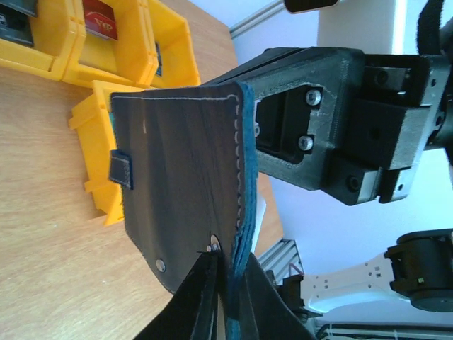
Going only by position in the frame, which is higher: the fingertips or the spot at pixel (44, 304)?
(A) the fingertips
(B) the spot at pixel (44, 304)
(A) the fingertips
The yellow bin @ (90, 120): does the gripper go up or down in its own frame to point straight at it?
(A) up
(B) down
(B) down
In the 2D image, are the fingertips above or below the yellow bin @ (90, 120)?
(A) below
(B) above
(A) below
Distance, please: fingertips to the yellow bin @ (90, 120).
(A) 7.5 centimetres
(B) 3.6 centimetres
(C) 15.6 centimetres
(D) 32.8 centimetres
(D) 32.8 centimetres
